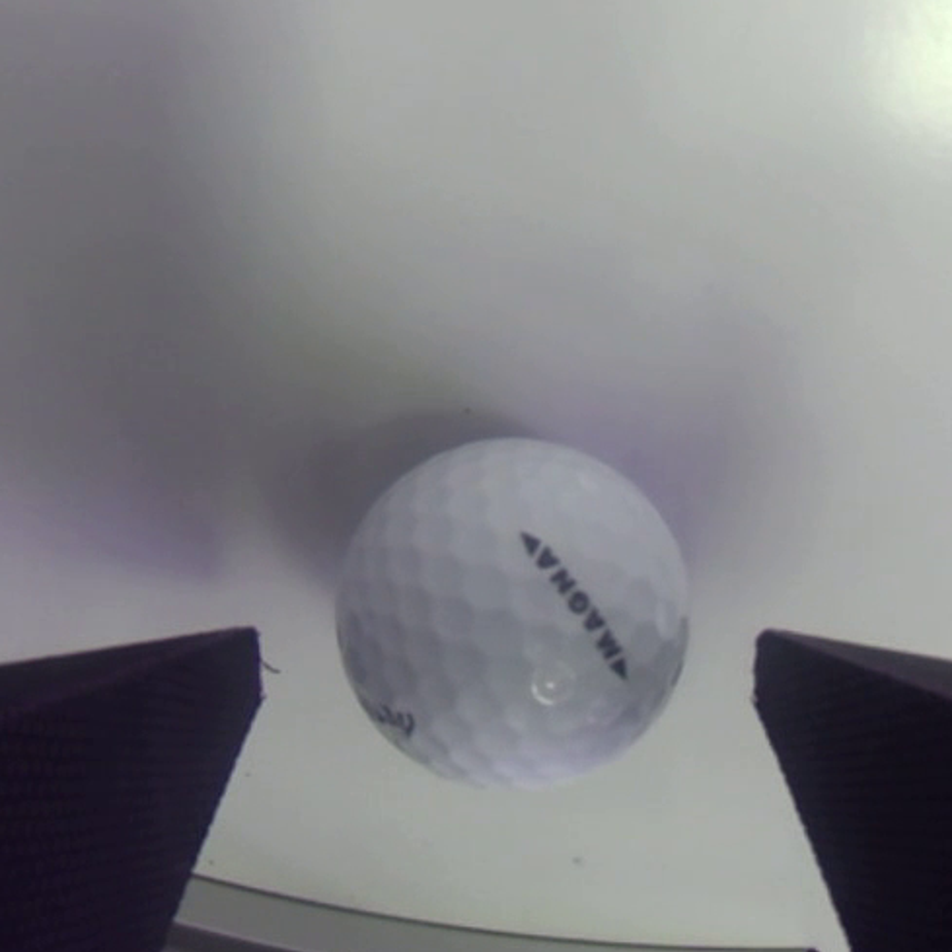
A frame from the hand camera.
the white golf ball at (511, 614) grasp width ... 4 centimeters
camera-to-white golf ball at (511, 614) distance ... 9 centimeters
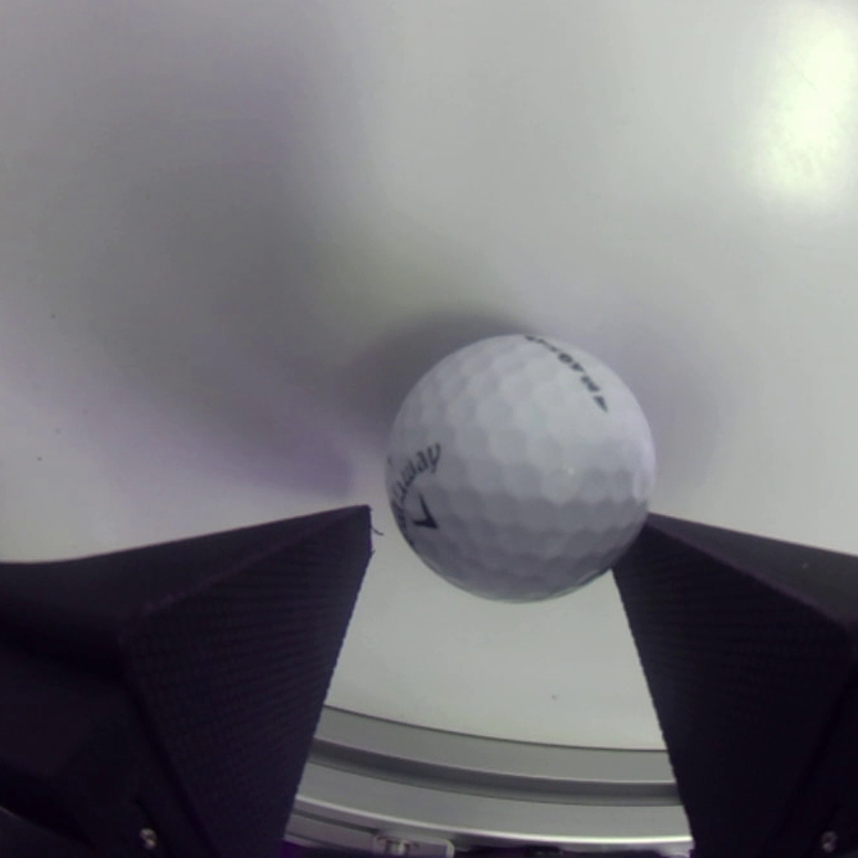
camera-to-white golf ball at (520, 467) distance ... 10 centimeters
